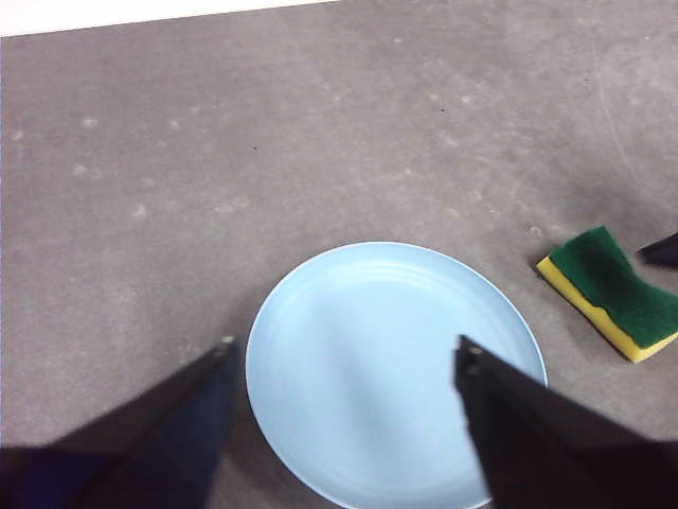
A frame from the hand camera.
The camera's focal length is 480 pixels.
Q1. Is the plate at (393, 371) left or right of the robot hand? Tell me briefly.
A1. Right, as far as I can tell.

Q2. In the image seen by the wrist camera, must the arm shift upward or downward to aim at the plate at (393, 371)? Tell me briefly.
A2. Go down to aim at the plate at (393, 371).

Q3. How far forward of the tool tip is the plate at (393, 371), along the tool axis? Tell me briefly.
A3. The plate at (393, 371) is 0.18 metres ahead.

